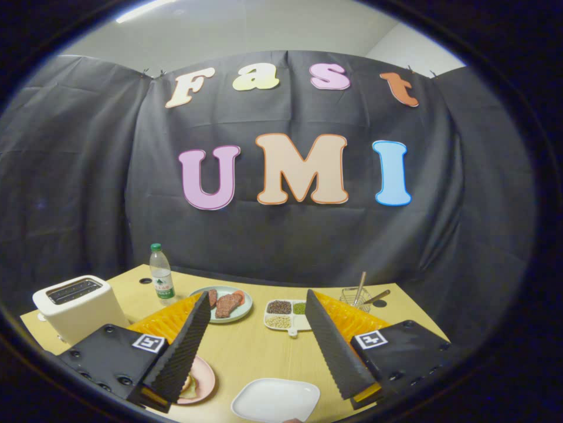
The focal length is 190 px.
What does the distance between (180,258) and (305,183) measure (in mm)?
663

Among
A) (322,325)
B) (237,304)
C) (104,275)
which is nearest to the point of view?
(322,325)

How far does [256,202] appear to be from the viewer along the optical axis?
27.45 inches

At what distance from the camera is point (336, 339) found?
0.074 m

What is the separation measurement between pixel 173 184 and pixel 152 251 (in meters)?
0.395

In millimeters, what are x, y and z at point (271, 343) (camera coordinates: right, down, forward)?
(-13, 366, 362)

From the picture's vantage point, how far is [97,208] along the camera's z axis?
58.5 centimetres

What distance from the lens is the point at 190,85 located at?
0.667 metres

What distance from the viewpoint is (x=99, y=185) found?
58.7 centimetres

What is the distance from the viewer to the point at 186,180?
71.3cm

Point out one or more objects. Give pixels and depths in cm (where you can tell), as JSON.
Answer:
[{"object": "water bottle", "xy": [161, 274]}, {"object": "pink plate", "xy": [203, 379]}, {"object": "wooden table", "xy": [244, 346], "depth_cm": 34.2}, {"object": "pale green plate", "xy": [244, 312], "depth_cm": 45.4}, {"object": "white toaster", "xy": [77, 305]}, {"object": "white square tray", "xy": [275, 400]}]

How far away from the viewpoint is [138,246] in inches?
30.29

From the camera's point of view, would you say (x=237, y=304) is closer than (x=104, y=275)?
Yes

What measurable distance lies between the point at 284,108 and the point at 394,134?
45.0 centimetres

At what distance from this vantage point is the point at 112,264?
645 millimetres

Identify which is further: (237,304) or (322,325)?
(237,304)

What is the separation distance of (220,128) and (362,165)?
564 millimetres

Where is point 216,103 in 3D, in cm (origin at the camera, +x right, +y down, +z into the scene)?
(-25.9, -53.6, 66.4)
